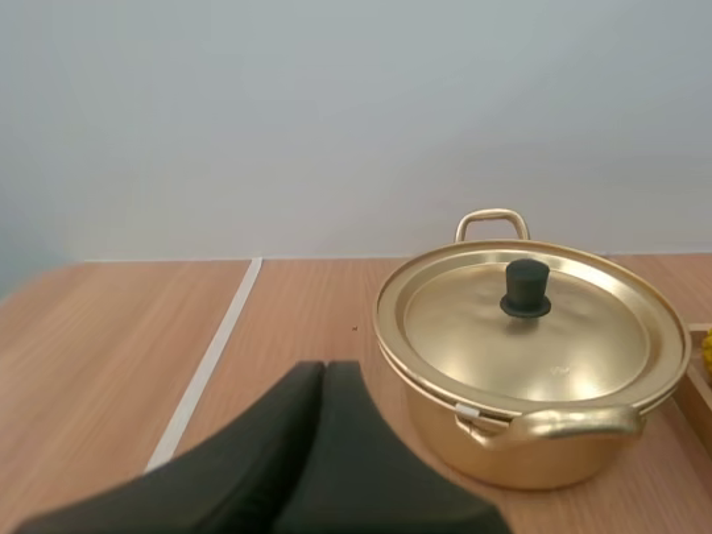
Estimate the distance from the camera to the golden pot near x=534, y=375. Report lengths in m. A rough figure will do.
approx. 0.24 metres
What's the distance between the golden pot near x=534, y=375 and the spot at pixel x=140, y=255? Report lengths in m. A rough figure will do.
approx. 0.42 metres
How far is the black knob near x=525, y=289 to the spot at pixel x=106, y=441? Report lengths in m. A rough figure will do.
approx. 0.26 metres
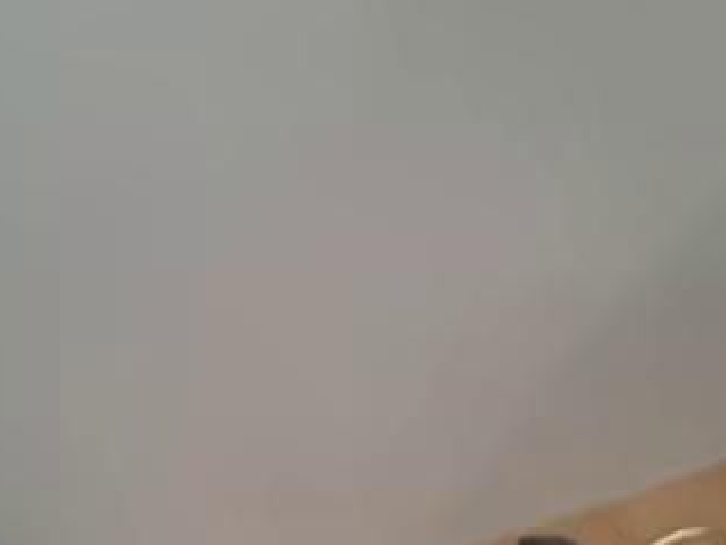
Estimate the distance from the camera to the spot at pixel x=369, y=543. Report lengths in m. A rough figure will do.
approx. 0.55 metres
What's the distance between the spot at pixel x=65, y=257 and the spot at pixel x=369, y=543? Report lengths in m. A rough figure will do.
approx. 0.27 metres
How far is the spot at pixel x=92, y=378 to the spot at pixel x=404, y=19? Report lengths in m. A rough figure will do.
approx. 0.23 metres
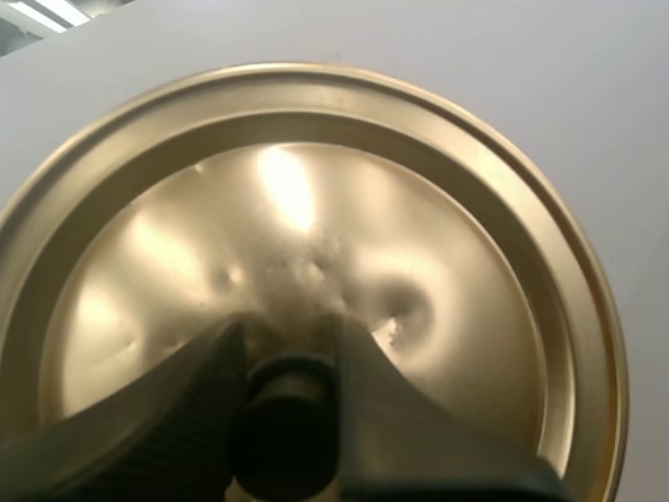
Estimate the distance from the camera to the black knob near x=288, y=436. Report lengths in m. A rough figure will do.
approx. 0.12 metres
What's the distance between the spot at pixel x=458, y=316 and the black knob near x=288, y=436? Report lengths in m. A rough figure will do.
approx. 0.06 metres
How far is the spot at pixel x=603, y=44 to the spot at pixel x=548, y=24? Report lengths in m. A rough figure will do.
approx. 0.06 metres
